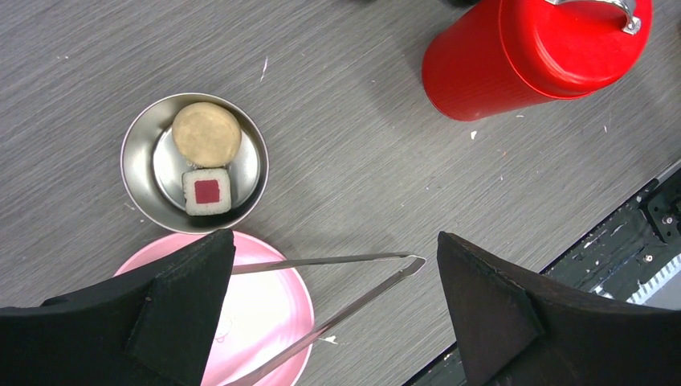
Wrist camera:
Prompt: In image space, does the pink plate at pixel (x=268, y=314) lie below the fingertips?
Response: yes

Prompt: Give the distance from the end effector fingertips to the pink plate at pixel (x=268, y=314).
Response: 9.6in

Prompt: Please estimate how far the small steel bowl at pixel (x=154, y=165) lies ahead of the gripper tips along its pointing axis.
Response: 5.8in

